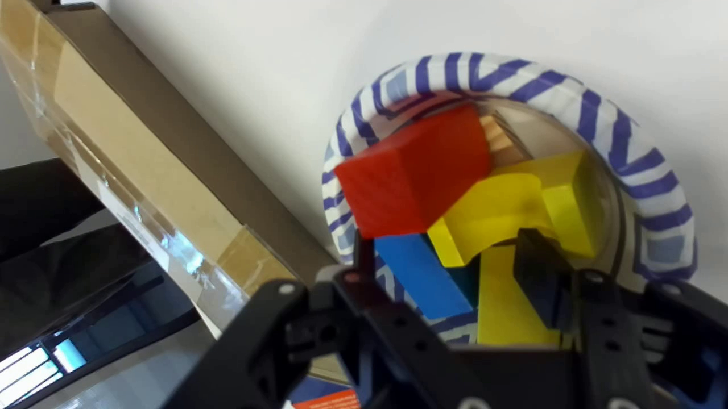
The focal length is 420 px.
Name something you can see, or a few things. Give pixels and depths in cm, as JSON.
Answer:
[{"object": "yellow arch", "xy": [495, 204], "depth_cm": 16.2}, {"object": "blue block", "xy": [424, 275], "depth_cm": 18.6}, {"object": "red block", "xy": [421, 171], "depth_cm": 13.2}, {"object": "striped bowl", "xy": [500, 74], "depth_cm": 12.2}]

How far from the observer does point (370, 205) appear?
0.138 metres

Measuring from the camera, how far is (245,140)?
275 mm

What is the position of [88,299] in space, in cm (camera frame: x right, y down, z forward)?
(-64.4, 21.8, 96.6)

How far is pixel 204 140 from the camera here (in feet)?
0.868

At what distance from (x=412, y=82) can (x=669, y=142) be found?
94 mm

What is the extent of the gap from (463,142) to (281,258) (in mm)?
116

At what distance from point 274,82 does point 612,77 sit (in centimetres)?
16.7

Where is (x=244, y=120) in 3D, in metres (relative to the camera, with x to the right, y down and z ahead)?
(-0.079, -0.054, 0.267)

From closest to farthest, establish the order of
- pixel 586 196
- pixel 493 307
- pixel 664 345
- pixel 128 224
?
1. pixel 664 345
2. pixel 586 196
3. pixel 493 307
4. pixel 128 224

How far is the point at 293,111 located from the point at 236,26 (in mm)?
55

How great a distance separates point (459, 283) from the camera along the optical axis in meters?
0.182

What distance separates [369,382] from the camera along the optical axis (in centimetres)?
10.2

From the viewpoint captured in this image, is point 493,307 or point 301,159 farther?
point 301,159

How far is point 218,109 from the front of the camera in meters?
0.276

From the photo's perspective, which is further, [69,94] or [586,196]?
[69,94]

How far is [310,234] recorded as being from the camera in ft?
0.933

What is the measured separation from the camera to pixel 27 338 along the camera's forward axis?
88.1 centimetres
